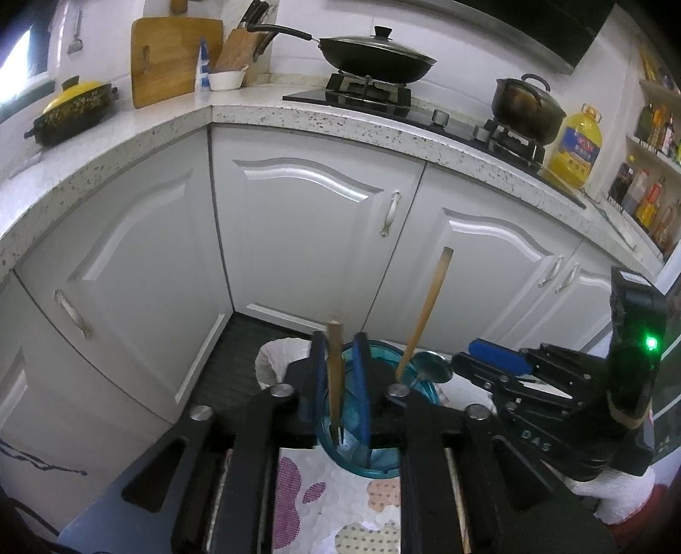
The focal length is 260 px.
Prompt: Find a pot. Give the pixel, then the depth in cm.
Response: x=528, y=107, 42.7 cm

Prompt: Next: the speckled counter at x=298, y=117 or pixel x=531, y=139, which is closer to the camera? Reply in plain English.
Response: The speckled counter at x=298, y=117 is nearer the lens.

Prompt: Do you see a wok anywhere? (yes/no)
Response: yes

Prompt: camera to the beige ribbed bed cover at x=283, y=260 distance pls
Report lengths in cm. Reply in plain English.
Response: I can't spot any beige ribbed bed cover.

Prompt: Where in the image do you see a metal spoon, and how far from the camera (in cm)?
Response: x=432, y=370, 21.4 cm

